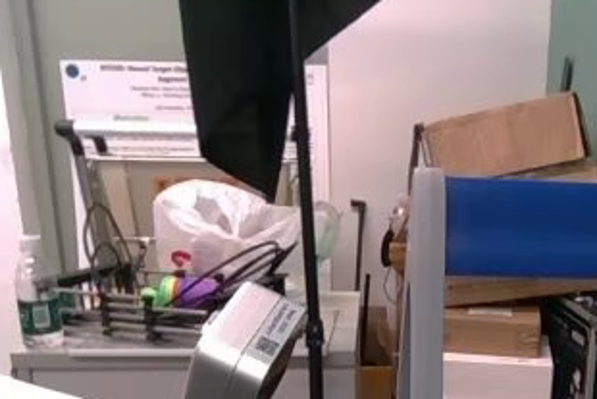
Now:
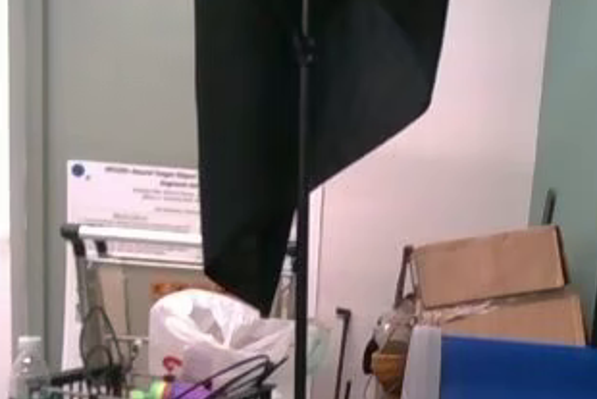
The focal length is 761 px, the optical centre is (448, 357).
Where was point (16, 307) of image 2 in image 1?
[25, 216]
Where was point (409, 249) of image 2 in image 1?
[419, 127]
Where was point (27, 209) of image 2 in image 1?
[25, 115]
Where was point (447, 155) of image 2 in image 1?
[456, 28]
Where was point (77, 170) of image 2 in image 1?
[72, 70]
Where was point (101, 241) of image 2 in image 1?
[99, 138]
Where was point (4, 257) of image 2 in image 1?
[8, 167]
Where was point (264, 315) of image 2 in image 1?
[270, 200]
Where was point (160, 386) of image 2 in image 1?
[171, 281]
